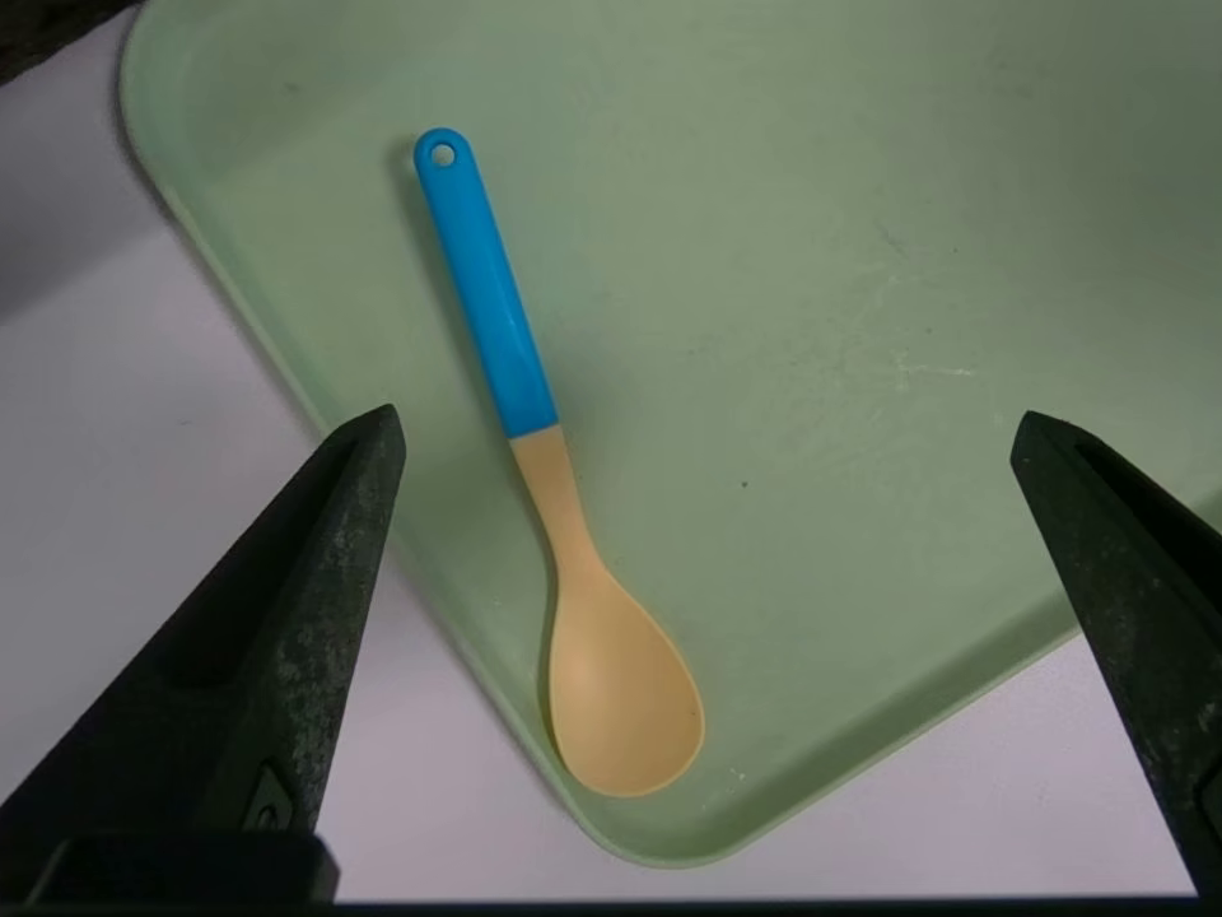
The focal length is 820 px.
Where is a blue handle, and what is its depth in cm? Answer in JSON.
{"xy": [443, 157], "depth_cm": 20.1}
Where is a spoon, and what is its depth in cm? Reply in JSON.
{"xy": [624, 698], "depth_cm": 22.7}
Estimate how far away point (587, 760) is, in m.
0.23
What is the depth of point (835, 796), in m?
0.25
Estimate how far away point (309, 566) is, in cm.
8.9
